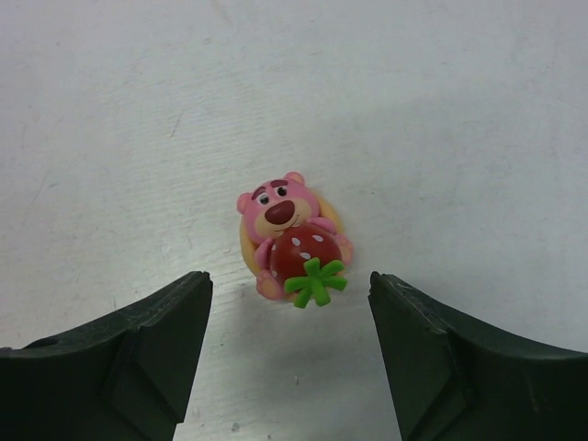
The strawberry-topped pink toy at 297,250 vs the pink-red toy at 282,204, closer to tool tip? strawberry-topped pink toy
